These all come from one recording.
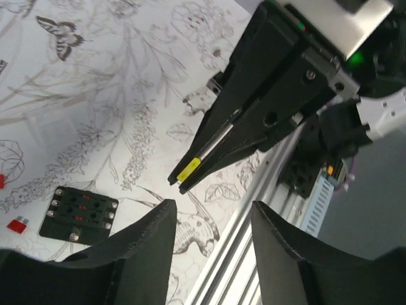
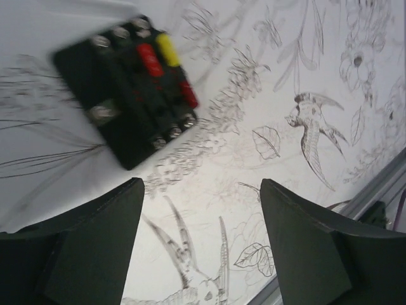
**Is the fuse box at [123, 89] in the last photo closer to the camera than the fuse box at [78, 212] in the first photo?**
yes

